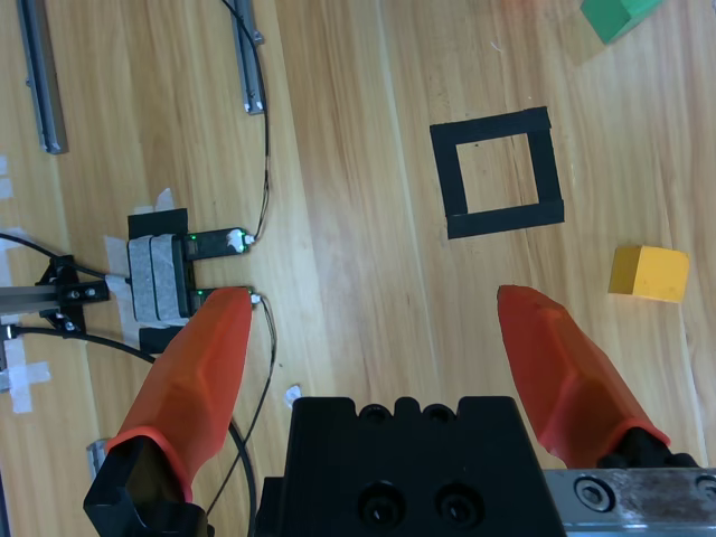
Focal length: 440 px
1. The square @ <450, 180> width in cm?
10.1
